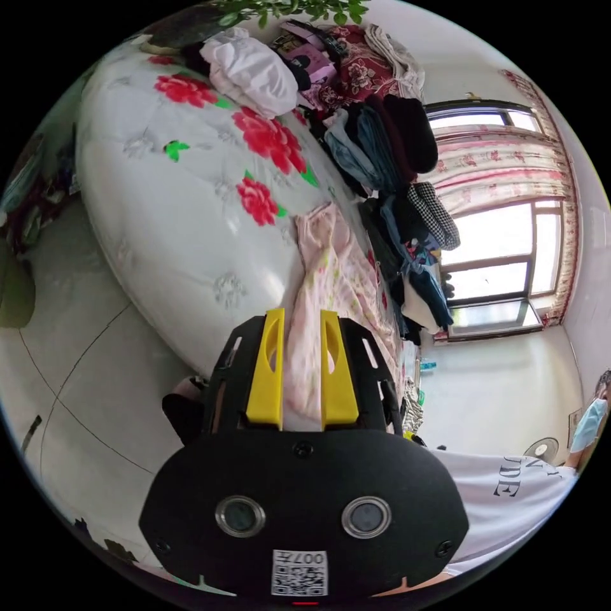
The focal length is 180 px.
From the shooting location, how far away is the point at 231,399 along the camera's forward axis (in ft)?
0.213

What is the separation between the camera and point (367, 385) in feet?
0.240

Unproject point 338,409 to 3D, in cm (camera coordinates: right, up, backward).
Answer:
(1.2, -3.9, -6.4)

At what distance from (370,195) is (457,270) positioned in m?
1.840

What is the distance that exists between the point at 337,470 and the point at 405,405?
3.954 ft

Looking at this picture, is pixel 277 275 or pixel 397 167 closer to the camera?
pixel 277 275

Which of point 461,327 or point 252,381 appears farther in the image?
point 461,327

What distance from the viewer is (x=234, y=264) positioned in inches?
7.03

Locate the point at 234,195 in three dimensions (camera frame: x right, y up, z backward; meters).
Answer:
(-0.090, 0.142, -0.182)

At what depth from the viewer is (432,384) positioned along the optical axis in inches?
67.79

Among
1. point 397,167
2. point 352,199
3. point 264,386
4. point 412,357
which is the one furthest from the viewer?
point 412,357

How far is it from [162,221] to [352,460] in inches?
8.00

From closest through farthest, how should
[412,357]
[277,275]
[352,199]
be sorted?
[277,275] → [352,199] → [412,357]

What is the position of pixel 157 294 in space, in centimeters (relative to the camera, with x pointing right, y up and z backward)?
(-12.8, 1.4, -12.1)

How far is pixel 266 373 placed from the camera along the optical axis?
0.077m

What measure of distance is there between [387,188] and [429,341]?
2.130 m

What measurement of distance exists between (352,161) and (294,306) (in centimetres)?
55.6

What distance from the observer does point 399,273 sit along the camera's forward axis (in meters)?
0.744

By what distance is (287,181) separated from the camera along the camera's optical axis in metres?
0.275

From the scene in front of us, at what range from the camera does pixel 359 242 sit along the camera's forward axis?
0.547 meters

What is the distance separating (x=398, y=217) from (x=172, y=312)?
692 mm

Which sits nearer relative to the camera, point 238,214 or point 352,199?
point 238,214

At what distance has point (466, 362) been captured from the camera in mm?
1606
